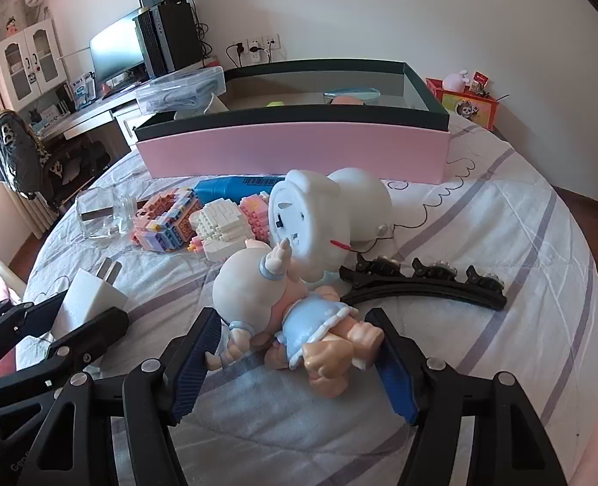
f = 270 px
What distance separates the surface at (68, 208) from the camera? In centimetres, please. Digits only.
137.0

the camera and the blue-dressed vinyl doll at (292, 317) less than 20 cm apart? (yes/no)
Yes

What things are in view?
In view are a small doll, a black hair clip, a white rounded object, small block-built toys, a white plug adapter, a clear container, a blue object, a large pink and dark green box, a red box, a desk with a monitor, a cabinet and a black gripper.

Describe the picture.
A black gripper reaches over a round table with a pale striped cloth towards a small doll, with a hair clip, toys and a large pink box behind it and a computer desk in the background.

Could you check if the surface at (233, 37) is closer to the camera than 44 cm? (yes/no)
No

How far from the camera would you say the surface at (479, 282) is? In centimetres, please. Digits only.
11.3

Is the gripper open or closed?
The gripper's jaws are open, with a gap between them.

